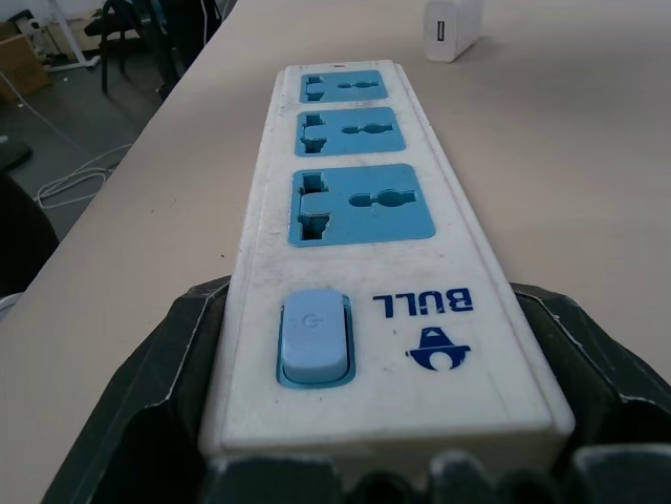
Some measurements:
Question: Report the depth value at the surface at 251,205.
A) 5 cm
B) 7 cm
C) 10 cm
D) 16 cm
Answer: C

Question: Judging by depth only, is the surface at 104,400 nearer to the viewer than the surface at 325,195?
A) No
B) Yes
Answer: B

Question: Where along the depth axis is the surface at 281,328, counting from the camera?
A) 16 cm
B) 7 cm
C) 11 cm
D) 24 cm
Answer: B

Question: How far is the surface at 208,324 from me, looking through this camera?
A) 52 cm
B) 14 cm
C) 7 cm
D) 27 cm
Answer: C

Question: The surface at 104,400 and the surface at 251,205: distance?
A) 4 cm
B) 2 cm
C) 6 cm
Answer: C

